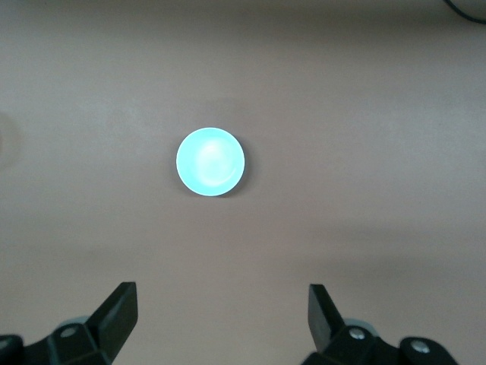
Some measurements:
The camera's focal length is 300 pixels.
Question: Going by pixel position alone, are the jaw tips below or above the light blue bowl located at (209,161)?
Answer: below

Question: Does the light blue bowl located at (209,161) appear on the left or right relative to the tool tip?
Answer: left

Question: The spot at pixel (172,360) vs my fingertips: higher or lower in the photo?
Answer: lower

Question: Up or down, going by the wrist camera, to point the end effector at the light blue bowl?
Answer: up

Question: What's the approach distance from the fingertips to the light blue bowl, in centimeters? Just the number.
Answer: 40.1

